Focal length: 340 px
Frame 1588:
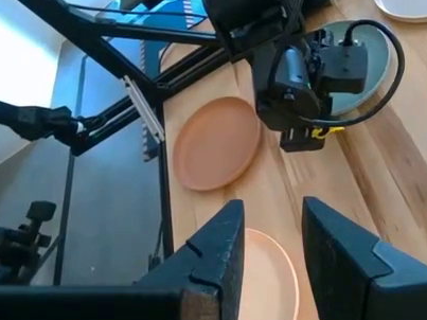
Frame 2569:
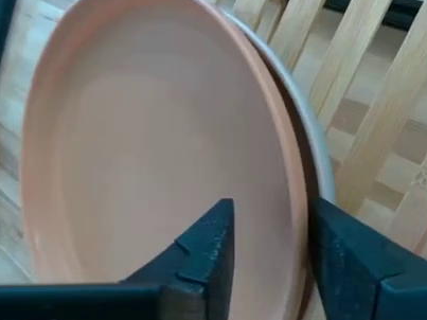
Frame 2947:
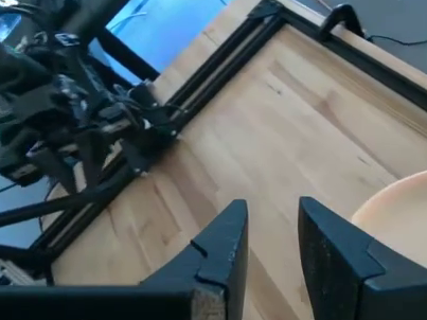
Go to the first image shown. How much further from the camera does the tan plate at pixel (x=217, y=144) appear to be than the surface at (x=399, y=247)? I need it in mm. 245 mm.
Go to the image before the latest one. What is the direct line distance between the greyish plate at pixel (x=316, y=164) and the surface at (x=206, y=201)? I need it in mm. 59 mm.
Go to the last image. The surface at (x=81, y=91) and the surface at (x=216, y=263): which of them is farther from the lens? The surface at (x=81, y=91).
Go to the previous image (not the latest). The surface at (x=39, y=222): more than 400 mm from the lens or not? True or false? False.
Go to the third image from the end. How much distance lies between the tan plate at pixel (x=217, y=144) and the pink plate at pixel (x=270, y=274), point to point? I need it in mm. 260 mm.
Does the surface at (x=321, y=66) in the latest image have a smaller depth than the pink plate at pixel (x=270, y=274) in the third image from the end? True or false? False.
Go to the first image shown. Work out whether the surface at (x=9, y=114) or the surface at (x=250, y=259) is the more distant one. The surface at (x=9, y=114).
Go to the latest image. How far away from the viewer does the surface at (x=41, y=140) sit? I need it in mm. 465 mm.
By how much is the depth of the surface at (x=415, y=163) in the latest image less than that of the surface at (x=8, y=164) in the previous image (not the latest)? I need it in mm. 155 mm.
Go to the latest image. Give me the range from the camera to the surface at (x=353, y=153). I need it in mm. 494 mm.
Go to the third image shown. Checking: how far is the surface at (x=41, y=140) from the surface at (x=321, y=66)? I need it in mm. 450 mm.
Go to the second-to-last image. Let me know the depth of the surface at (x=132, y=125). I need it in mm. 179 mm.
